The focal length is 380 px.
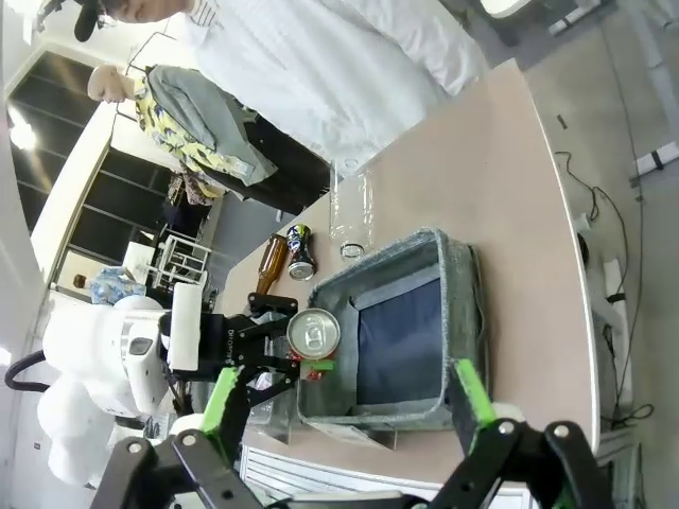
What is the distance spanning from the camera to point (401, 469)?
45.5 cm

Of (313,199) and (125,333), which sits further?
(313,199)

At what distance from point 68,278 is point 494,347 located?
5.949 m

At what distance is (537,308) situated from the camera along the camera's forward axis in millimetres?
380

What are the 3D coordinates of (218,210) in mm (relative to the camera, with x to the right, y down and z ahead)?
(-1859, -796, 5616)

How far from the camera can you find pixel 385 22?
0.542 metres

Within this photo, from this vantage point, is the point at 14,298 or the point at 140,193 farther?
the point at 140,193

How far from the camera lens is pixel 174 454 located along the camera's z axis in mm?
91

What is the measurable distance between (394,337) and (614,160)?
3.597ft

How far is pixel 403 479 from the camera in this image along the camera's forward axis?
44.5 centimetres

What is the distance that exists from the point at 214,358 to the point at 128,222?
5794 mm

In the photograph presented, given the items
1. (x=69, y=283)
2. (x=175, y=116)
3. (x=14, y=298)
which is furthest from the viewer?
(x=69, y=283)

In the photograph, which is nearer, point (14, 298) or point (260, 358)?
point (260, 358)

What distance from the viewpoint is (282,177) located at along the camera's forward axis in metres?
1.623

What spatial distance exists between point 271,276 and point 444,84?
626 mm

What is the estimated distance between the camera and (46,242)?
430.8cm

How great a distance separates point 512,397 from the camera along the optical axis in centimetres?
36.7

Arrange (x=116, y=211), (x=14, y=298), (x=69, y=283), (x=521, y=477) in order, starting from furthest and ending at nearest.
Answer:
1. (x=116, y=211)
2. (x=69, y=283)
3. (x=14, y=298)
4. (x=521, y=477)

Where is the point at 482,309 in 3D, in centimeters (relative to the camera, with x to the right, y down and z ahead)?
(16.9, 5.5, 42.9)

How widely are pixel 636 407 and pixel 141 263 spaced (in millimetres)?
5432

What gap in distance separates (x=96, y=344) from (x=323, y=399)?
348 mm

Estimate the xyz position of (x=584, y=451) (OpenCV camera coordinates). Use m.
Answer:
(0.066, 0.051, 0.079)

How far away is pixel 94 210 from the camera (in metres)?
4.948
